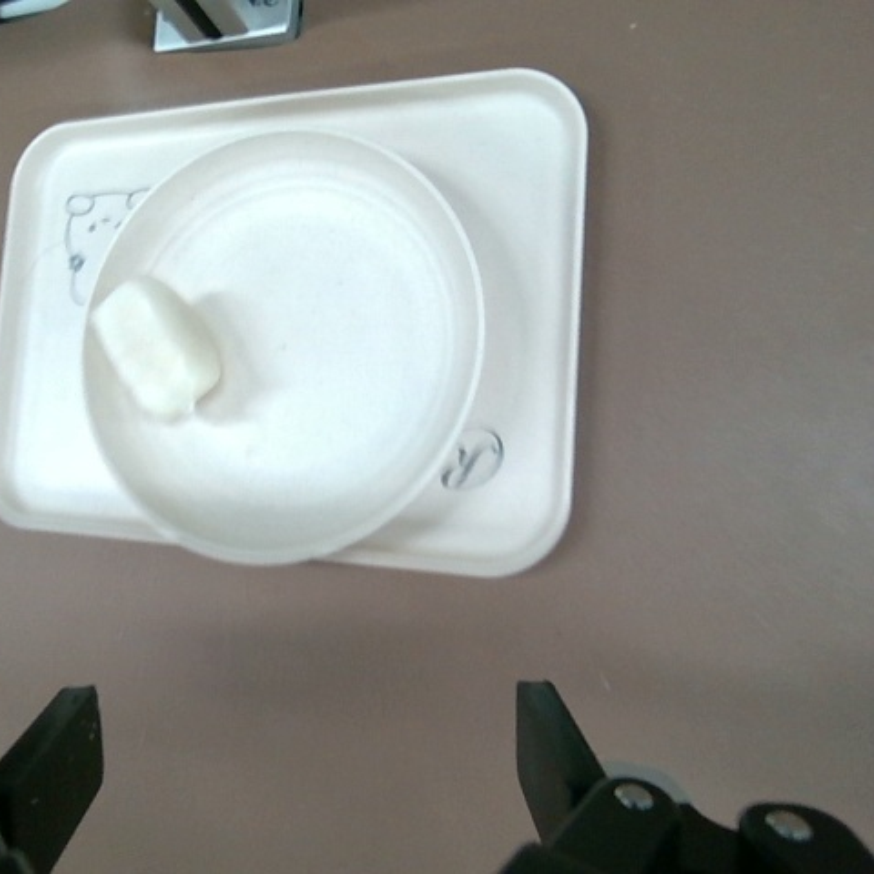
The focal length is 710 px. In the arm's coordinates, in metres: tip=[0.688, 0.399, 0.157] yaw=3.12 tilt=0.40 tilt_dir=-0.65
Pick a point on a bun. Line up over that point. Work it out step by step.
Bun: pixel (155, 352)
Spot straight below the gripper: (441, 614)
Error right in the picture ≈ -0.112 m
Error up in the picture ≈ 0.115 m
Picture right, in the arm's axes = (cos(yaw), sin(yaw)) = (cos(3.12), sin(3.12)) = (-1.000, 0.022)
Picture up, in the arm's axes = (-sin(yaw), cos(yaw)) = (-0.022, -1.000)
Move = error right × picture right + error up × picture up = -0.112 × (-1.000, 0.022) + 0.115 × (-0.022, -1.000) = (0.109, -0.117) m
Goal = tip + move = (0.688, 0.399) + (0.109, -0.117) = (0.797, 0.282) m
Length of the move = √(0.109² + (-0.117)²) = 0.160 m
Lined up to begin with (within 0.02 m)? 0.160 ≥ 0.02, so no
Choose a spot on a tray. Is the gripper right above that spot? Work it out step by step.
Tray: pixel (534, 274)
Spot straight below the gripper: (441, 614)
Error right in the picture ≈ 0.046 m
Error up in the picture ≈ 0.143 m
Picture right, in the arm's axes = (cos(yaw), sin(yaw)) = (cos(3.12), sin(3.12)) = (-1.000, 0.022)
Picture up, in the arm's axes = (-sin(yaw), cos(yaw)) = (-0.022, -1.000)
Move = error right × picture right + error up × picture up = 0.046 × (-1.000, 0.022) + 0.143 × (-0.022, -1.000) = (-0.049, -0.142) m
Goal = tip + move = (0.688, 0.399) + (-0.049, -0.142) = (0.639, 0.257) m
Length of the move = √((-0.049)² + (-0.142)²) = 0.150 m
Lined up (within 0.02 m)? 0.150 ≥ 0.02, so no
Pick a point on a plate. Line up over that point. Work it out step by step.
Plate: pixel (317, 348)
Spot straight below the gripper: (441, 614)
Error right in the picture ≈ -0.053 m
Error up in the picture ≈ 0.120 m
Picture right, in the arm's axes = (cos(yaw), sin(yaw)) = (cos(3.12), sin(3.12)) = (-1.000, 0.022)
Picture up, in the arm's axes = (-sin(yaw), cos(yaw)) = (-0.022, -1.000)
Move = error right × picture right + error up × picture up = -0.053 × (-1.000, 0.022) + 0.120 × (-0.022, -1.000) = (0.050, -0.121) m
Goal = tip + move = (0.688, 0.399) + (0.050, -0.121) = (0.738, 0.278) m
Length of the move = √(0.050² + (-0.121)²) = 0.131 m
Lined up to begin with (within 0.02 m)? 0.131 ≥ 0.02, so no
